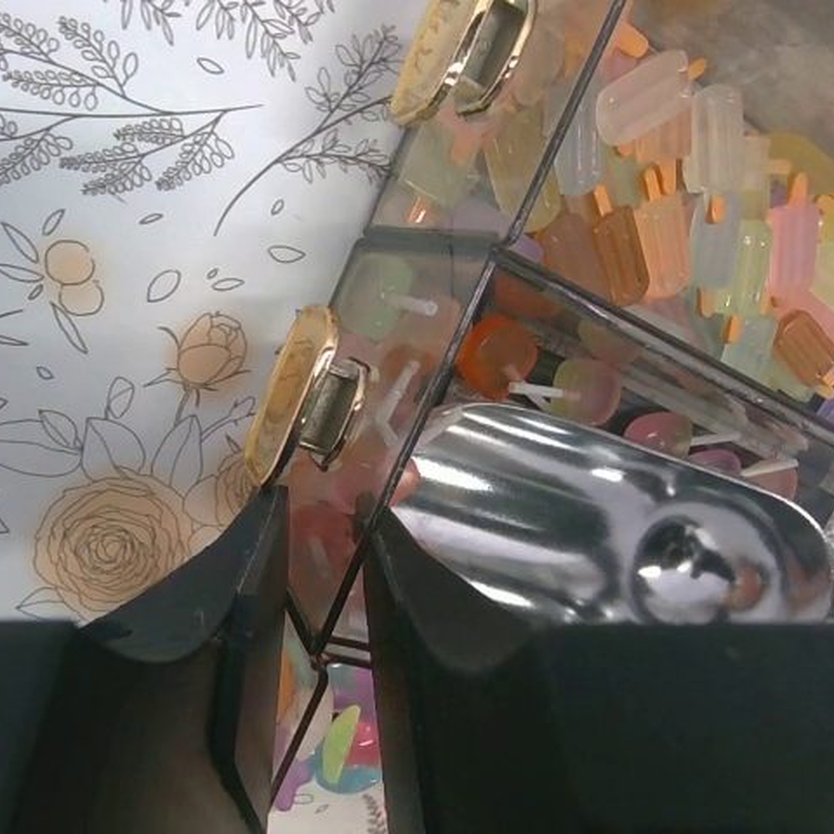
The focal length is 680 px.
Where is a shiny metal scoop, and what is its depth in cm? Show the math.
Position in the image: (575, 525)
Opposite edges: (421, 480), (832, 606)
Size in pixels = √((832 - 421)² + (606 - 480)²) = 430 px
Actual size ≈ 11.3 cm
Depth = focal length · actual size / size in pixels = 680 · 11.3 / 430 = 17.9 cm
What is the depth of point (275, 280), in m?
0.17
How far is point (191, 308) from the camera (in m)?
0.17
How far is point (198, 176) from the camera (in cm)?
15.7
